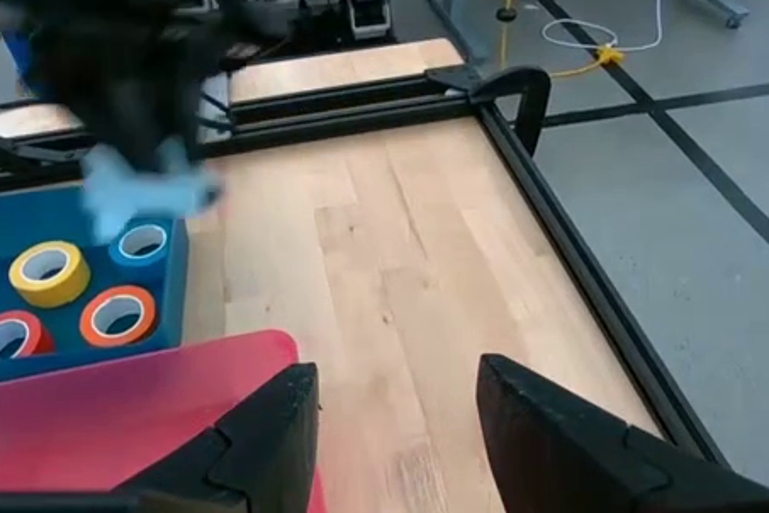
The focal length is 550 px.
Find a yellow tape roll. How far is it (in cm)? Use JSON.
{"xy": [48, 270], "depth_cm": 49.4}
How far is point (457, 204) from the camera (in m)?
0.543
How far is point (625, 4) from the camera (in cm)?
262.6
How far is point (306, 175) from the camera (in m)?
0.583
